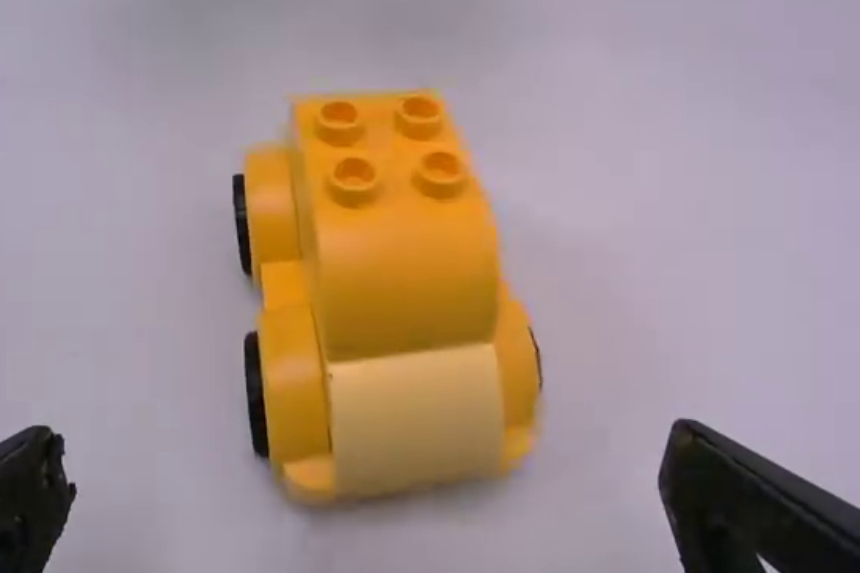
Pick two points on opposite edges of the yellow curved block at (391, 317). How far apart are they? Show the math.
Real span ~ 8.2 cm
Edges: (381, 94), (399, 491)
Apparent span = sqrt((399 - 381)**2 + (491 - 94)**2) = 397 px
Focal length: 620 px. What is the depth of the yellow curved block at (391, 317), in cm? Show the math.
Distance = focal length * real span / apparent span = 620 * 8.2 / 397 = 12.8 cm
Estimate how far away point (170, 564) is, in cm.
12.5
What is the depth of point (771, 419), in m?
0.155
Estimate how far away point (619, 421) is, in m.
0.151
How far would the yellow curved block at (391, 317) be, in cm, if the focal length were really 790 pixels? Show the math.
Distance = focal length * real span / apparent span = 790 * 8.2 / 397 = 16.3 cm
